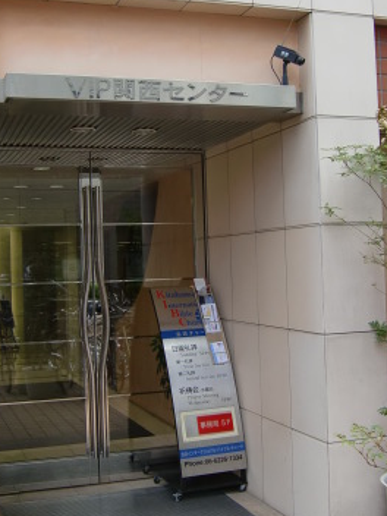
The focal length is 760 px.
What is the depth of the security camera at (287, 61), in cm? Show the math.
Endpoints: (304, 57), (281, 84)
Physical size ≈ 19.6 cm
Size in pixels = sqrt((304 - 281)^2 + (84 - 57)^2) = 35 px
Depth = focal length * physical size / size in pixels = 760 * 19.6 / 35 = 425.6 cm
